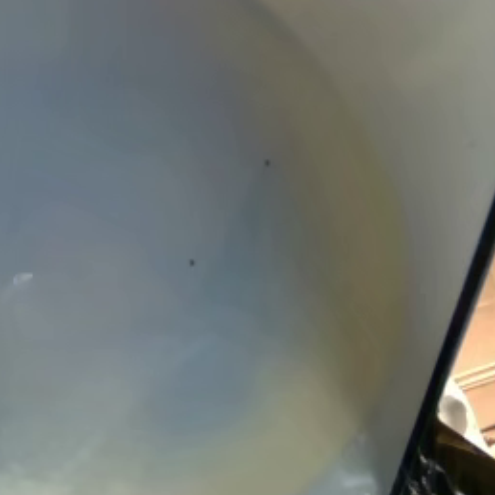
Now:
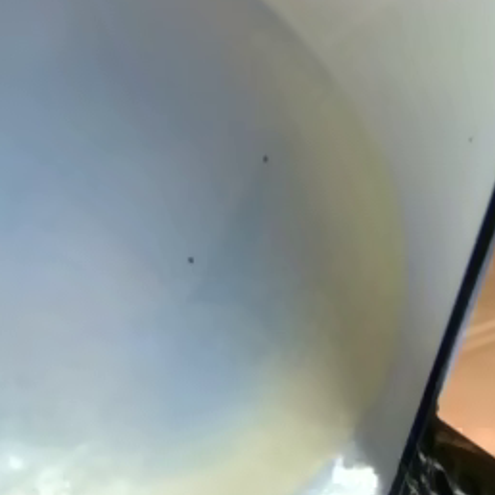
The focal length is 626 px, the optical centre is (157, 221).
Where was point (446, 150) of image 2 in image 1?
moved
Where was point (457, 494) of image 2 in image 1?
on the gripper
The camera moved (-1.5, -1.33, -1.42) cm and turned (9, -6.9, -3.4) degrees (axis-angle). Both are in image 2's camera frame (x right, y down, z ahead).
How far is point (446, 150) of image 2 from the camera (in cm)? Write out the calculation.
In image 1: it moved, so can't triangulate
Depth by eye ≈ 6.7 cm
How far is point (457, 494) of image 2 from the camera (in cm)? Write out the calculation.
In image 1: it moves with the camera, so can't triangulate
Depth by eye ≈ 7.6 cm
